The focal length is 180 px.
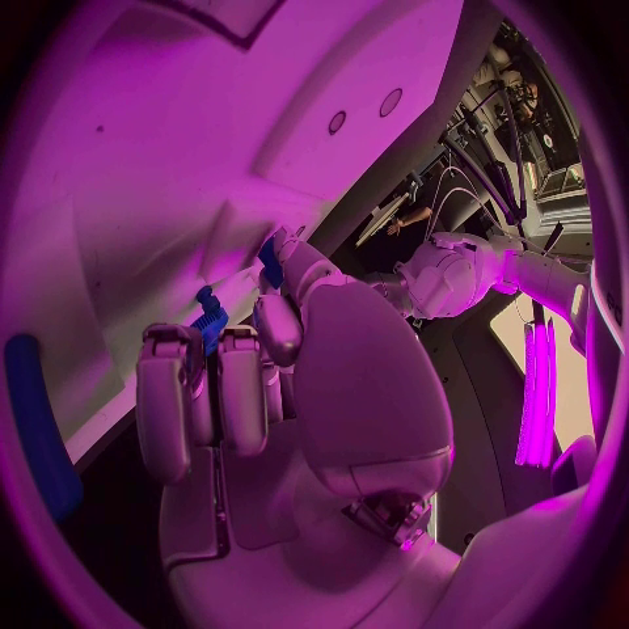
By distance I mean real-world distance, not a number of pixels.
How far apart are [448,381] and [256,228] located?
2385mm

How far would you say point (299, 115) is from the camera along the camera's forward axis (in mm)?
56

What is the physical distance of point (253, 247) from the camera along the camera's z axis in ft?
0.39

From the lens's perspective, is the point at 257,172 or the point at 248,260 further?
the point at 248,260

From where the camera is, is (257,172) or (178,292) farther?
(178,292)

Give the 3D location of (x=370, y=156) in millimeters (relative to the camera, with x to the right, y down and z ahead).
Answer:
(58, -121, 138)

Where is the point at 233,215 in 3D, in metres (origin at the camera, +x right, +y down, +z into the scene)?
(-0.038, -0.039, 0.078)

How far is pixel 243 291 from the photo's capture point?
19.3 cm

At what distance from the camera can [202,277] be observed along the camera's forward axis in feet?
0.33

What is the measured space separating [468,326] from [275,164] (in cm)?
282.7

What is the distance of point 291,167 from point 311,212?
7.7cm

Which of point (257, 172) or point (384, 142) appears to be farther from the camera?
point (384, 142)

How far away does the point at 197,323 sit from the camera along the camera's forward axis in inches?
5.48

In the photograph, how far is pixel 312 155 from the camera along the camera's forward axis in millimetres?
82

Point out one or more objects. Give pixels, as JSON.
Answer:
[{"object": "long blue bar", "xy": [37, 434]}]

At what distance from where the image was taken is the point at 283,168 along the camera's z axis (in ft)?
0.25

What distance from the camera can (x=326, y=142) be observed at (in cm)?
8.0

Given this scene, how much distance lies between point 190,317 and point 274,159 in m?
0.12
